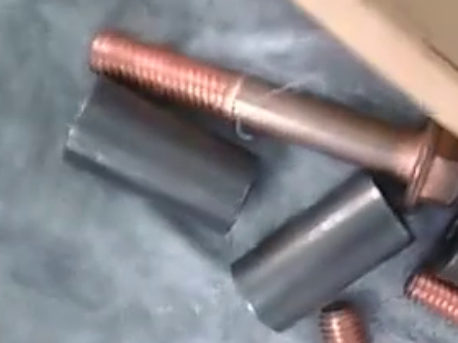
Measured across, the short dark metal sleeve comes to 1.7 cm.
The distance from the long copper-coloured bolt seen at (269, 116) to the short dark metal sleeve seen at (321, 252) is 2.8 cm.
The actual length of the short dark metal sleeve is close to 3.4 cm.
